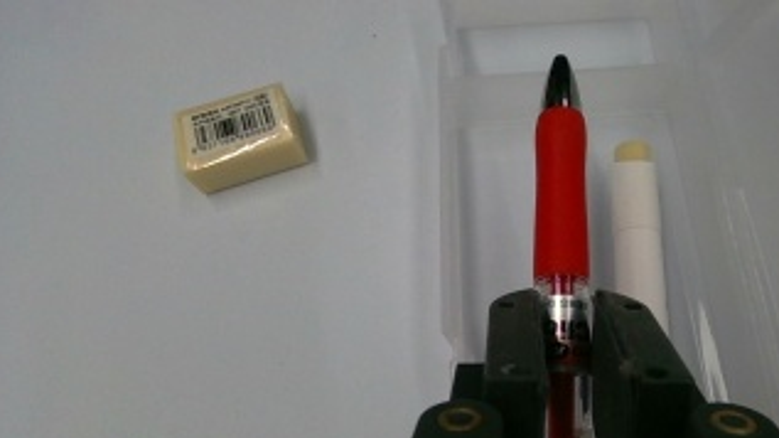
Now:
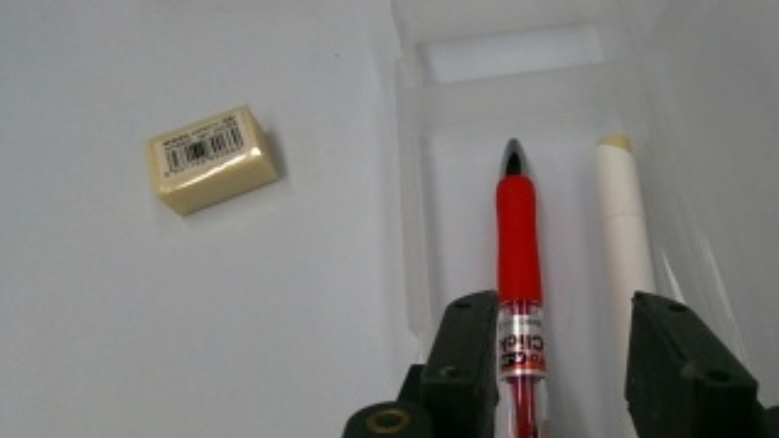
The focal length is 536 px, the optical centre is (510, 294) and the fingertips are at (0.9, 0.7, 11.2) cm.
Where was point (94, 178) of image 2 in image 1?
[118, 149]
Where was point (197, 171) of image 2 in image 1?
[226, 148]
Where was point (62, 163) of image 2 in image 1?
[85, 132]
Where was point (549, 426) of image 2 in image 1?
out of view
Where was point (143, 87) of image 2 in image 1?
[171, 56]
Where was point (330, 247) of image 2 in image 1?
[360, 238]
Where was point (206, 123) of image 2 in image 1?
[237, 99]
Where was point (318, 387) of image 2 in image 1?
[343, 391]
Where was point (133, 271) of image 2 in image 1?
[155, 251]
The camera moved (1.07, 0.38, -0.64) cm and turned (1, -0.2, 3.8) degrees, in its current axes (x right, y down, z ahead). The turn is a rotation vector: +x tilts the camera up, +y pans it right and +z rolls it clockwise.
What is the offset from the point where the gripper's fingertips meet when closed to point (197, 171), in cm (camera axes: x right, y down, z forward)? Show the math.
Same point in image 1: (226, 148)
Lens distortion: small
With the camera's turn undone = (226, 148) rotated by (-1, 0.2, -3.8) degrees = (221, 177)
Parallax in x = 221 - 197 = 24 px
Pixels from centre = 221 - 510 = -289 px
Depth = (focal length · move right - pixels from centre · move ahead) / parallax = (536 · 1.07 - (-289) · (-0.64)) / 24 = (573.52 - 184.96) / 24 = 388.56 / 24 = 16.2 cm
Right of the camera = (x - centre x) · depth / focal length = (197 - 510) · 16.2 / 536 = -9.5 cm
Down from the camera = (y - centre y) · depth / focal length = (171 - 294) · 16.2 / 536 = -3.7 cm
From the fingertips = (right, down, depth) - fingertips = (-9.5, -3.7, 16.2) - (0.9, 0.7, 11.2) = (-10.4, -4.4, 5.0) cm
Would closing now pinch that exact spot? no
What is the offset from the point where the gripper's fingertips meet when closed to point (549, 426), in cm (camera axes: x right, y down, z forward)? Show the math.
Same point in image 1: out of view, so can't triangulate
Estimated depth ≈ 12.7 cm
Right of the camera = (x - centre x) · depth / focal length = (549 - 510) · 12.7 / 536 = 0.9 cm
Down from the camera = (y - centre y) · depth / focal length = (426 - 294) · 12.7 / 536 = 3.1 cm
From the fingertips = (right, down, depth) - fingertips = (0.9, 3.1, 12.7) - (0.9, 0.7, 11.2) = (0.0, 2.4, 1.5) cm
Would closing now pinch that exact spot? no
